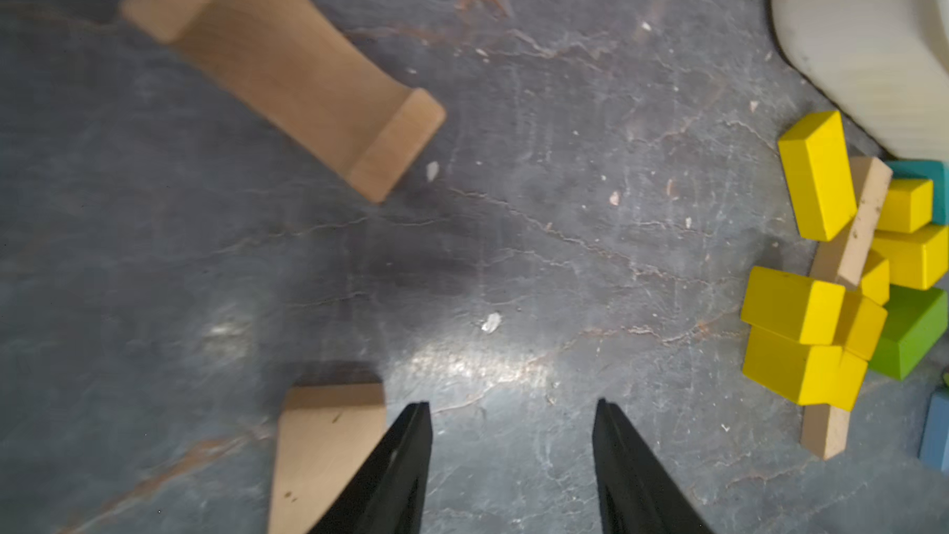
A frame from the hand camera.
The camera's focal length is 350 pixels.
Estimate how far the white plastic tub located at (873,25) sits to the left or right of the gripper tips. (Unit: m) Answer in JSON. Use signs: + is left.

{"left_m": -0.142}

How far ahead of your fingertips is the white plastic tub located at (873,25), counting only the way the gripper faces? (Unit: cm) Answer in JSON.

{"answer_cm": 9.2}

